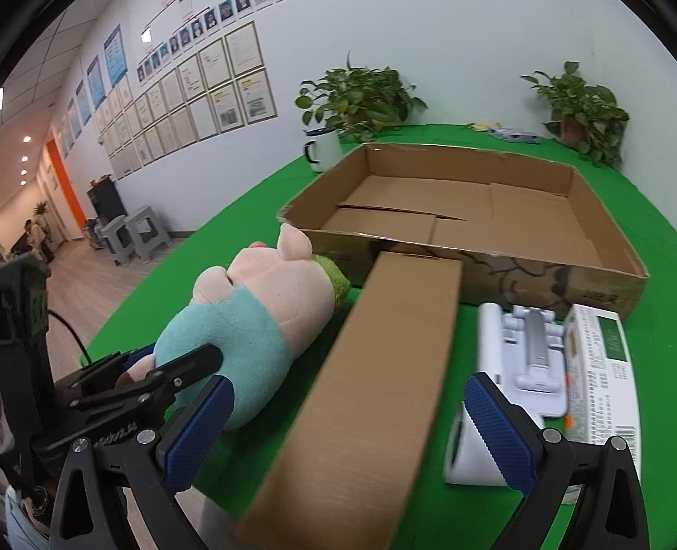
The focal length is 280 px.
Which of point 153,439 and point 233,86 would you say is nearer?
point 153,439

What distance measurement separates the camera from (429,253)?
0.820 feet

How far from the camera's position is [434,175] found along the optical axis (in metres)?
0.519

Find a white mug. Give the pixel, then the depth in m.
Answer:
[322,149], 0.663 m

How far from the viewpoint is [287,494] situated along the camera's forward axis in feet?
0.380

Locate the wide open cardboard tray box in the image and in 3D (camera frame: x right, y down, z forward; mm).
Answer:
(465, 211), at (203, -106, 411)

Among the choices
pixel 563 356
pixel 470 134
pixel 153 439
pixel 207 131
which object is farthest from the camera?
pixel 207 131

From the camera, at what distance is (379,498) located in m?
0.108

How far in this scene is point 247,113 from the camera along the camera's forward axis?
4.768ft

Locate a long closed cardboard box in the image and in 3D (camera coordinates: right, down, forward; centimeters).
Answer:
[374, 388], at (2.2, 7.0, 16.2)

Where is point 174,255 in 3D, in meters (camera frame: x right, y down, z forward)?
(-0.350, -0.046, 0.522)

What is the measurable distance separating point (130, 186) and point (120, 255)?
810 mm

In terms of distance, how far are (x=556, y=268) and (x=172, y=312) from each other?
47.9cm

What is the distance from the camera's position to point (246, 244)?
1.551ft

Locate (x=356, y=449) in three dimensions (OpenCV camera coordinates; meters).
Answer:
(0.010, 0.096, 0.133)

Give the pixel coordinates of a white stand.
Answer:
(535,347)

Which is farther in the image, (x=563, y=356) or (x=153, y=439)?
(x=563, y=356)

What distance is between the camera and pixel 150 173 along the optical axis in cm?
217.3

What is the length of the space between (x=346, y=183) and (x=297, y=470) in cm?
45.8

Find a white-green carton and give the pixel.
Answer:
(601, 365)

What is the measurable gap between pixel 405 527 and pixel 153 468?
0.578 feet

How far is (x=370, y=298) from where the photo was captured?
223 mm
